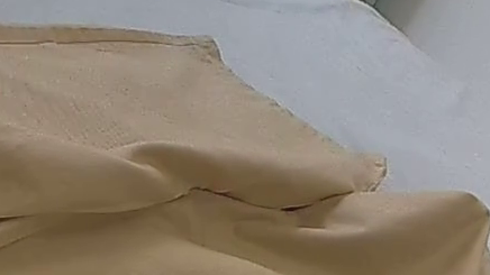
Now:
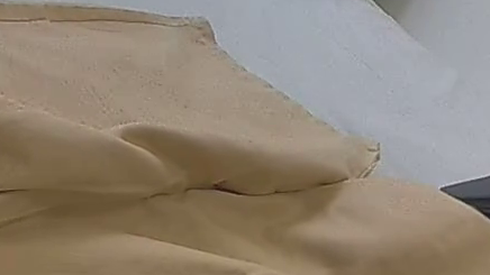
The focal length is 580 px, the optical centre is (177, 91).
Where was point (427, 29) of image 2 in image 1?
[433, 40]
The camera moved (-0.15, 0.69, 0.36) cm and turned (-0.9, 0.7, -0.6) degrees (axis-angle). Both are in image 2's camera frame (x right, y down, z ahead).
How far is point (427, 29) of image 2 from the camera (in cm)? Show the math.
In image 1: (433, 40)
Lens distortion: too large to triangulate
Depth ~ 200.3 cm
